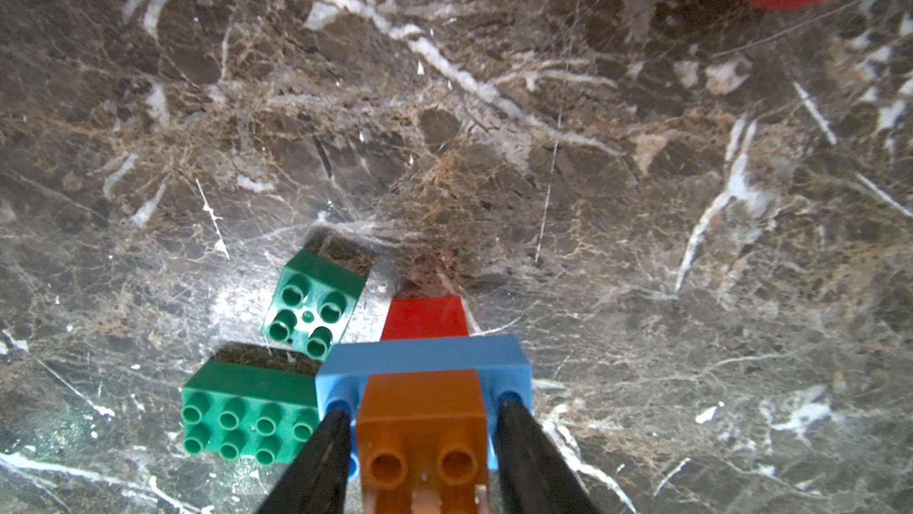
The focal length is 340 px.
- How far forward along the tool axis does the red brick seen at 424,318 sit relative to the gripper's fingertips?
- around 0.050 m
- Is the orange brick seen at 423,416 within a radius of 0.03 m around the gripper fingertips?
- yes
